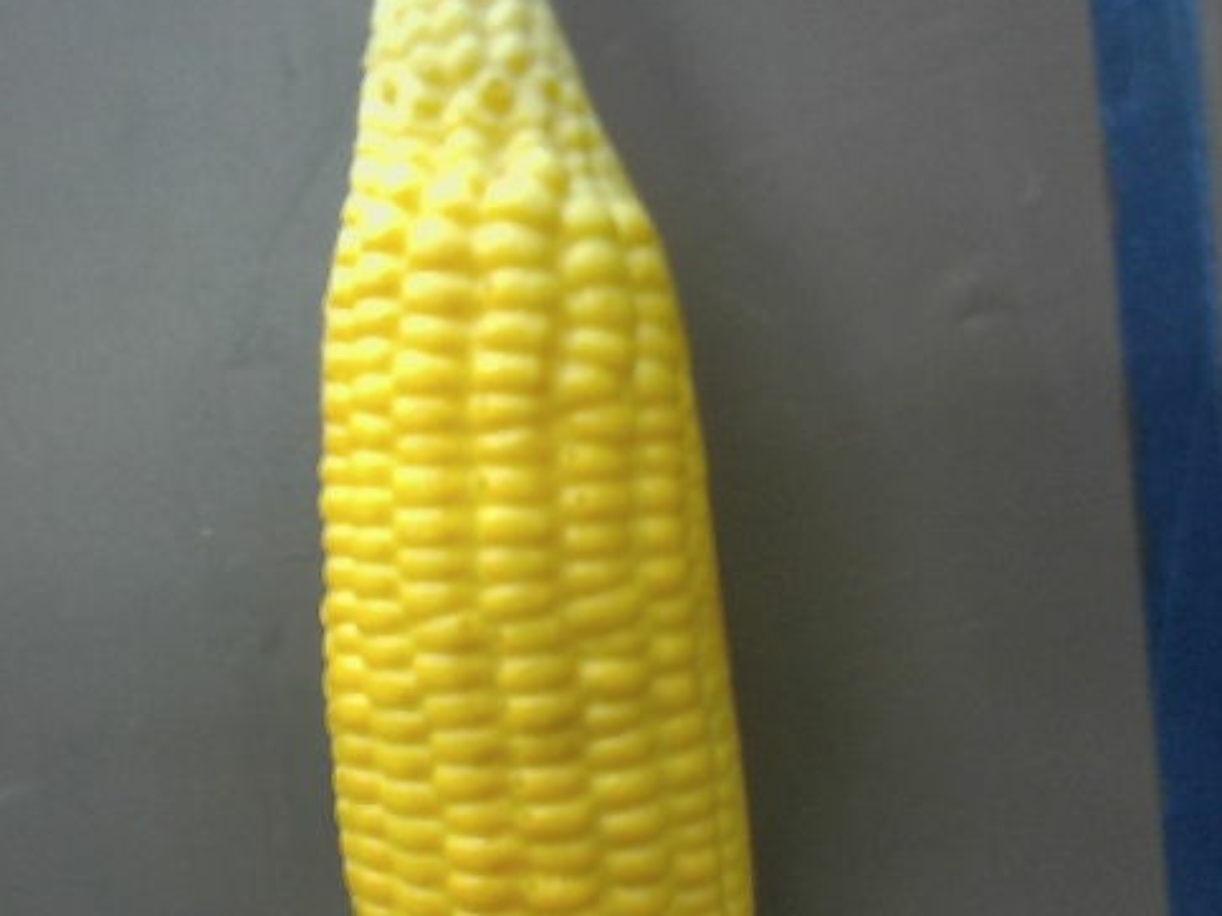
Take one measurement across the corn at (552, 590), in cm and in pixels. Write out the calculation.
Physical span ≈ 4.3 cm
Edges: (324, 611), (714, 576)
Apparent span = √((714 − 324)² + (611 − 576)²) = 392 px
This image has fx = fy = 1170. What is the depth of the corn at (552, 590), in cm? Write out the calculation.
Depth = focal length × physical span / apparent span = 1170 × 4.3 / 392 = 12.8 cm
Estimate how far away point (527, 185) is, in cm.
11.4
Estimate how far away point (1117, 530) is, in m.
0.14
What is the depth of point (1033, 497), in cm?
13.9
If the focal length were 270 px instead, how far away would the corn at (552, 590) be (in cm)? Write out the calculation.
Depth = focal length × physical span / apparent span = 270 × 4.3 / 392 = 3.0 cm
